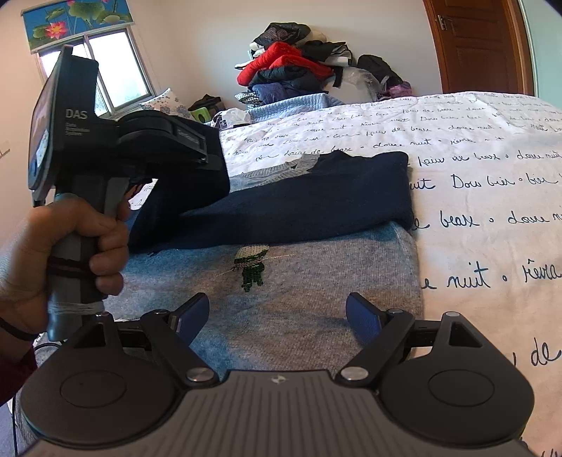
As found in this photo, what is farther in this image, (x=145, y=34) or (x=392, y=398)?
(x=145, y=34)

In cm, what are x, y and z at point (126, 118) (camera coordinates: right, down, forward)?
(-9.5, -7.2, 13.3)

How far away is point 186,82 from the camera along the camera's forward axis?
8.472 feet

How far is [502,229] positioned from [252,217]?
0.25m

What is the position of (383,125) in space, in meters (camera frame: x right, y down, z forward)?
(0.199, -0.207, 0.442)

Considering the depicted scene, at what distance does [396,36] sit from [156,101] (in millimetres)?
2256

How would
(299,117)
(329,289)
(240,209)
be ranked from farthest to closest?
(299,117)
(240,209)
(329,289)

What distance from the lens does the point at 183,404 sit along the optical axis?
0.144ft

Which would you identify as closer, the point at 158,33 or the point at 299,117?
the point at 299,117

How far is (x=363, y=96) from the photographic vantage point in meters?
1.69

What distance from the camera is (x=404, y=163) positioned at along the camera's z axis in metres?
0.26

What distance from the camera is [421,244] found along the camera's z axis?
189mm

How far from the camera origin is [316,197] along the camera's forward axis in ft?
0.91

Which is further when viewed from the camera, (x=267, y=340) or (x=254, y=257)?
(x=254, y=257)

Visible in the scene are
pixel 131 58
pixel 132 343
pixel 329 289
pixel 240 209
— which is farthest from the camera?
pixel 131 58

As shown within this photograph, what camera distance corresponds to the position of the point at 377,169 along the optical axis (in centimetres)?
27.2

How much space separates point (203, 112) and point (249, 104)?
752mm

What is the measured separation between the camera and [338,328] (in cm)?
15.3

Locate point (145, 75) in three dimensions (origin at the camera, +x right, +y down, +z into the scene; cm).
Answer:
(-138.4, -165.7, 211.8)

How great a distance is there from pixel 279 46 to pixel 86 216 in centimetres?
191.2

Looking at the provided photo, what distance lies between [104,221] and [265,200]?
0.647 ft

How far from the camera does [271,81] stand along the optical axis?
64.53 inches

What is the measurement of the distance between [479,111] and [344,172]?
1.271 ft
